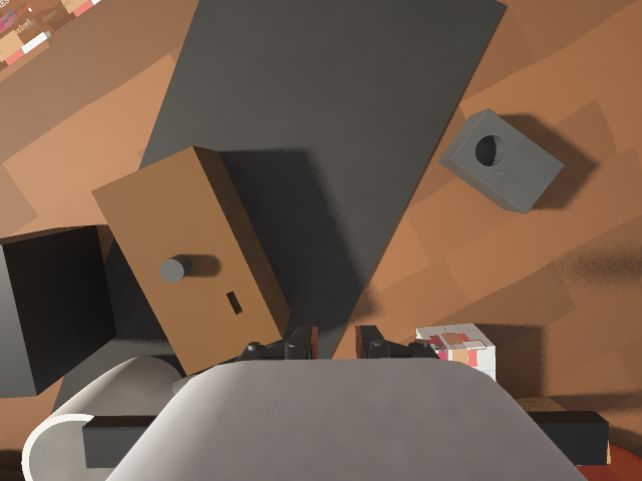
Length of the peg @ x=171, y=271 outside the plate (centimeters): 1.5
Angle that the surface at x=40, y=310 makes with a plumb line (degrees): 0
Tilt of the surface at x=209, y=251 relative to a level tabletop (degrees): 0
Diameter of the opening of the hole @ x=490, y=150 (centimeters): 2.1
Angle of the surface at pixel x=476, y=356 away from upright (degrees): 90
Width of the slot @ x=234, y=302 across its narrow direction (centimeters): 0.6
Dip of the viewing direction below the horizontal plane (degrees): 80
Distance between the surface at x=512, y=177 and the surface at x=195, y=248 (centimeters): 22.3
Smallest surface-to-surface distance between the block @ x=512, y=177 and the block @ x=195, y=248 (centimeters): 15.5
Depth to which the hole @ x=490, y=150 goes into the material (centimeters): 1.6
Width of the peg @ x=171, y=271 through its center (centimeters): 1.6
